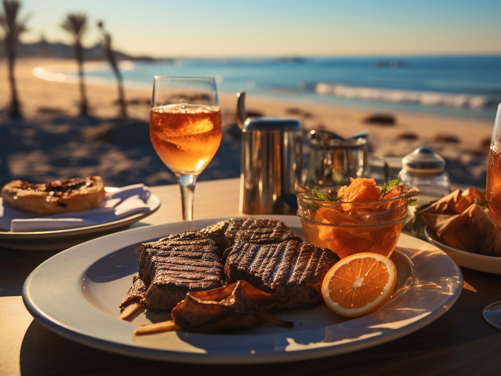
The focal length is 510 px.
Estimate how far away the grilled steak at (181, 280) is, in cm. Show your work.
Endpoints: (138, 272), (223, 272)
True size: about 6.1 cm
Apparent size = 223 - 138 = 85 px
Depth = focal length * true size / apparent size = 510 * 6.1 / 85 = 36.6 cm
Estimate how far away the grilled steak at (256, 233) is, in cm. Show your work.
Endpoints: (200, 231), (299, 238)
True size: about 8.7 cm
Apparent size = sqrt((299 - 200)^2 + (238 - 231)^2) = 99 px
Depth = focal length * true size / apparent size = 510 * 8.7 / 99 = 44.8 cm
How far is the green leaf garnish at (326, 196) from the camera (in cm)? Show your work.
Endpoints: (310, 191), (340, 201)
True size: about 2.8 cm
Apparent size = sqrt((340 - 310)^2 + (201 - 191)^2) = 32 px
Depth = focal length * true size / apparent size = 510 * 2.8 / 32 = 44.6 cm
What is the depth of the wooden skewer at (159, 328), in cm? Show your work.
Endpoints: (133, 332), (179, 326)
True size: about 2.7 cm
Apparent size = sqrt((179 - 133)^2 + (332 - 326)^2) = 46 px
Depth = focal length * true size / apparent size = 510 * 2.7 / 46 = 29.9 cm
